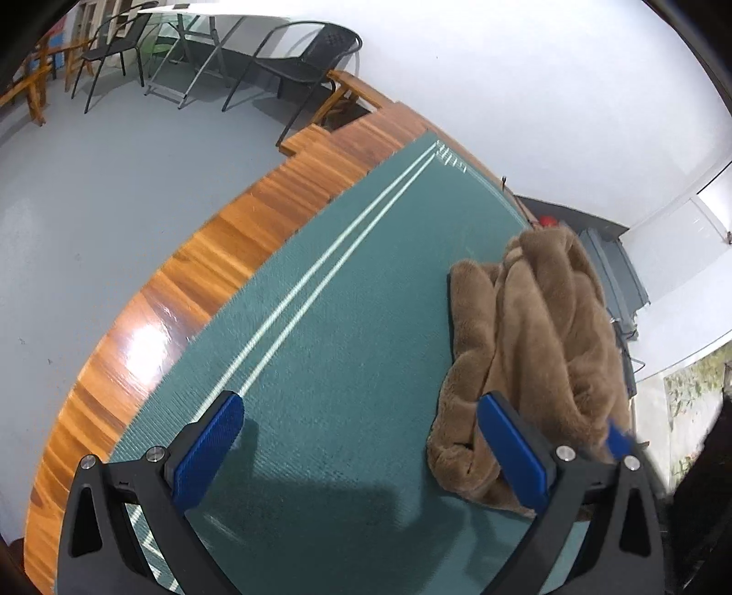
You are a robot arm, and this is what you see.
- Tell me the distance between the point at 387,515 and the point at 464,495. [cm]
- 6.3 cm
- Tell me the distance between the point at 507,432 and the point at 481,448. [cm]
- 7.7 cm
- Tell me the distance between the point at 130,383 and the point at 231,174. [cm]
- 129.9 cm
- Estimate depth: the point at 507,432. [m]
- 0.083 m
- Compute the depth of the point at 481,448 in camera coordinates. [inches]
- 5.7 in
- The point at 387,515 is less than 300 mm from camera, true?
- Yep
